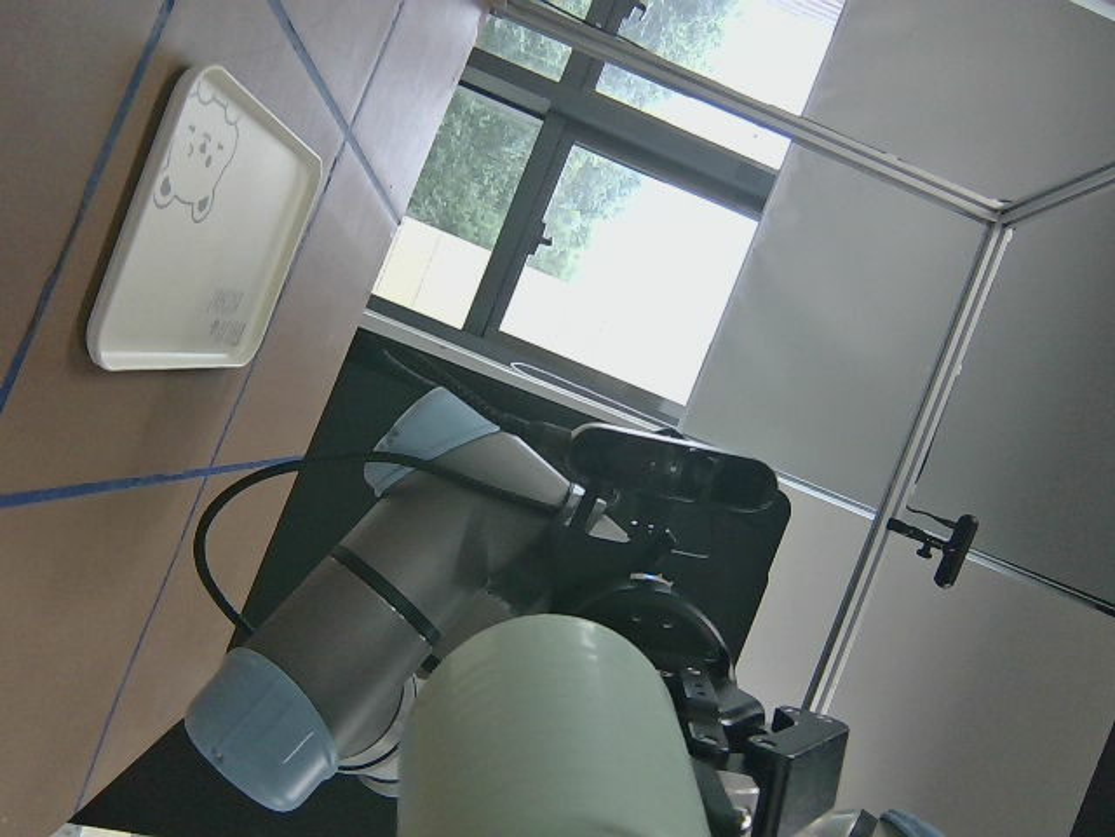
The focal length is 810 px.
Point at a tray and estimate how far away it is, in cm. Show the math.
Location: (222, 201)
Opposite edges: (161, 369), (259, 104)
Size in the image = √((259 − 161)² + (369 − 104)²) = 283 px
Physical size ≈ 22.5 cm
Depth = focal length × physical size ÷ size in the image = 810 × 22.5 ÷ 283 = 64.4 cm
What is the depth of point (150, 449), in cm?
71.0
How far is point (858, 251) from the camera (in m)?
2.459
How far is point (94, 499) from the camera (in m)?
0.646
